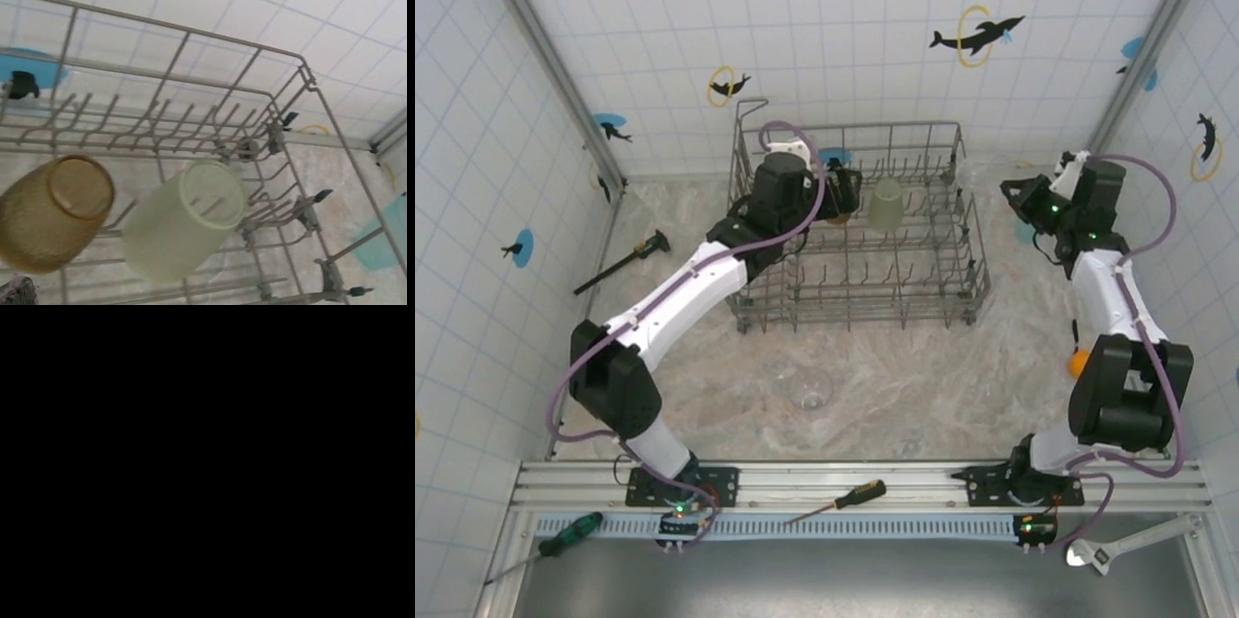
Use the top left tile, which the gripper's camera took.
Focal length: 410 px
Q1. Estimate the milky pale green cup at pixel (x=183, y=221)'s real width, not how big it looks in the image.
A1. 6.8 cm

Q2. Determine the length of the amber cup at pixel (x=51, y=211).
A2. 9.4 cm

Q3. Compare the depth of the amber cup at pixel (x=51, y=211) and the milky pale green cup at pixel (x=183, y=221). Which is farther?
A3. the milky pale green cup

Q4. How wide is the amber cup at pixel (x=51, y=211), for grasping purposes?
A4. 6.4 cm

